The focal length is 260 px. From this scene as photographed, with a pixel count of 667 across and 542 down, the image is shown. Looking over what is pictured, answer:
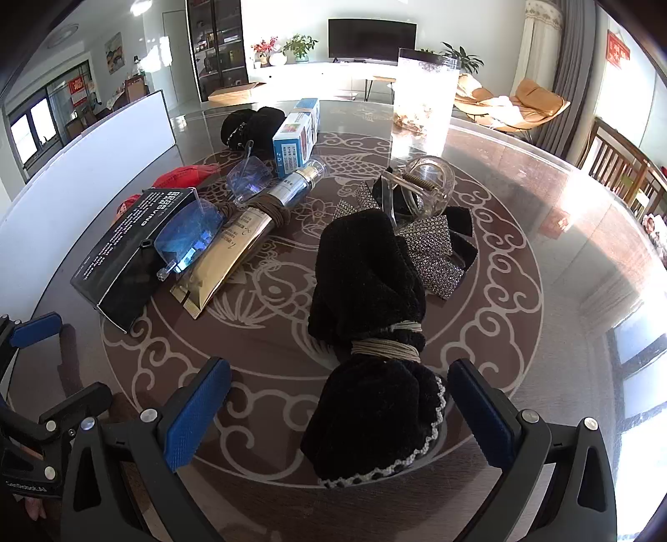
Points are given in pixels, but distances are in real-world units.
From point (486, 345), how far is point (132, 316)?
0.204m

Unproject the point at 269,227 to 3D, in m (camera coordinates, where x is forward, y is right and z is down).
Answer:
(0.150, -0.041, -0.034)

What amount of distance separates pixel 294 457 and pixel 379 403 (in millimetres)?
54

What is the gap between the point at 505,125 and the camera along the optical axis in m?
1.118

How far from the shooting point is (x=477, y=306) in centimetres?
12.9

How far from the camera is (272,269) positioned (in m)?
0.145

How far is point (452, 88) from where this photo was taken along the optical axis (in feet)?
0.761

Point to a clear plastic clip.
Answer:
(421, 190)

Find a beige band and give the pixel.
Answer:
(386, 344)

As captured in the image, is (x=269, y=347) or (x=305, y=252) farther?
(x=305, y=252)

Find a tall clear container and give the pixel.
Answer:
(425,98)

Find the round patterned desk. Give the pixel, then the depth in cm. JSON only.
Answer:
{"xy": [542, 234], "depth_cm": 17.0}

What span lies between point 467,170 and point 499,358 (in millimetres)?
201

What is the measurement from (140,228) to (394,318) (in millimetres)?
153

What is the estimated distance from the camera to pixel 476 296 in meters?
0.133

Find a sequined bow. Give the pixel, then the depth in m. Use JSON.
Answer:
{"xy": [434, 254], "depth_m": 0.122}

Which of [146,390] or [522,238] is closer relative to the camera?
[146,390]

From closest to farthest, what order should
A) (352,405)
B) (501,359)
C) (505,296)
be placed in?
(352,405) → (501,359) → (505,296)

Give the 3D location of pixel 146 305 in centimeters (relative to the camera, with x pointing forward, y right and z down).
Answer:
(12.9, -12.0, 1.3)

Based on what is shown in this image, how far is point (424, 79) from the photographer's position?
0.234m

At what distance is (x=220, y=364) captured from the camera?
96 mm

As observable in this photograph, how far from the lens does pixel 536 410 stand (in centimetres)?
9.1
